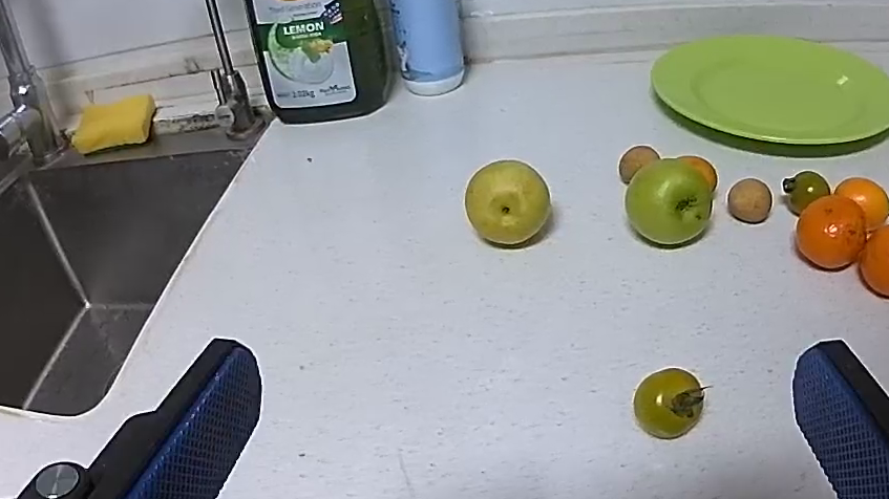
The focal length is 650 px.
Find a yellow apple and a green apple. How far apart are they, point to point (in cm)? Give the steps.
Yellow apple: pixel (506, 202), depth ≈ 36.8 cm
Green apple: pixel (669, 200), depth ≈ 35.4 cm
Gap across the image ≈ 9.1 cm
Depth gap = 36.8 - 35.4 = 1.4 cm
Distance = √(gap across the image² + depth gap²) = √(9.1² + 1.4²) = 9.2 cm
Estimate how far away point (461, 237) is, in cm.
40.0
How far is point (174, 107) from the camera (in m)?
0.635
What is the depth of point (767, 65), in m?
0.587
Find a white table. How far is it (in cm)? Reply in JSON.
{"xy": [430, 478], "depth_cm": 24.9}
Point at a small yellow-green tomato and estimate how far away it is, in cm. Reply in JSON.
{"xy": [669, 402], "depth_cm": 24.7}
